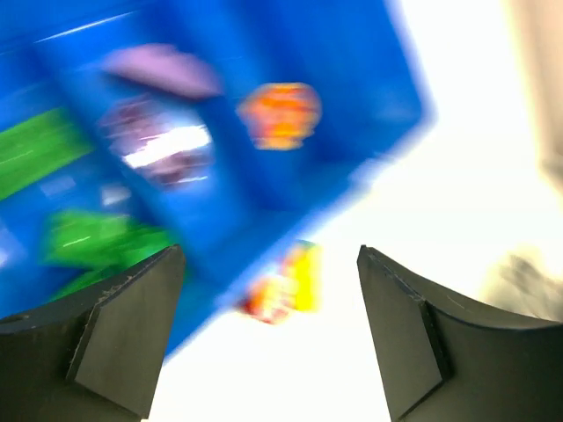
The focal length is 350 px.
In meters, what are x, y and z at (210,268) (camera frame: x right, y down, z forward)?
(-0.053, 0.041, 0.246)

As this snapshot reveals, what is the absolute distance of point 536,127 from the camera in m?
0.63

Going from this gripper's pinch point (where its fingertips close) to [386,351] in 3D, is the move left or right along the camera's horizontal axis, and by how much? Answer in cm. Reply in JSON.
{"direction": "right", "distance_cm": 4.0}

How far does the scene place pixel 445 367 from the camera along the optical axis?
7.1 cm

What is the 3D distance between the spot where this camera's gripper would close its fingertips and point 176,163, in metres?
0.13

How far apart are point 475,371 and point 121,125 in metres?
0.23

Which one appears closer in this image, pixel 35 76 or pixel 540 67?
pixel 35 76

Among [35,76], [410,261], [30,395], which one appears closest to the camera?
[30,395]

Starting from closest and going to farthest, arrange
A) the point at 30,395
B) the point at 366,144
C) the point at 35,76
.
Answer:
1. the point at 30,395
2. the point at 35,76
3. the point at 366,144

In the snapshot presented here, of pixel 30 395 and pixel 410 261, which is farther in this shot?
pixel 410 261

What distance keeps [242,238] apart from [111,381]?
0.600 ft

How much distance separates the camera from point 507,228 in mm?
577

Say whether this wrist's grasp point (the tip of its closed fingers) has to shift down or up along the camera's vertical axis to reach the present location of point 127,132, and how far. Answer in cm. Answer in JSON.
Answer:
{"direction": "up", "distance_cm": 7.0}

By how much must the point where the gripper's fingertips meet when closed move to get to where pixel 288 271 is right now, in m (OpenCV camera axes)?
(0.009, 0.032, 0.143)

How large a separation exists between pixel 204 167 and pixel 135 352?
7.36 inches

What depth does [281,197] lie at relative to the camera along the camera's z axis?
0.26 m

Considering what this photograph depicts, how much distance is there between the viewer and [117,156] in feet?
0.73

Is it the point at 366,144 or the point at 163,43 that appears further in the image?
the point at 366,144

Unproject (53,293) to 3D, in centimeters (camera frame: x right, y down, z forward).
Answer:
(-14.5, 5.1, 21.4)

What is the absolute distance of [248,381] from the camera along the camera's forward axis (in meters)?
0.31

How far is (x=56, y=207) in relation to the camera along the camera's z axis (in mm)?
216

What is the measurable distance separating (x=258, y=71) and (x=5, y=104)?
0.18m

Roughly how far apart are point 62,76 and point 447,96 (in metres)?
0.45

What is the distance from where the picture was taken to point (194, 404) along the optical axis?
0.28 metres

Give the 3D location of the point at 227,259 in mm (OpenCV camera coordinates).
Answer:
(-41, 35, 249)

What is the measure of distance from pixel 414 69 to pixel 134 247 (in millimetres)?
275

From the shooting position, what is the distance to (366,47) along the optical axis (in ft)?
1.07
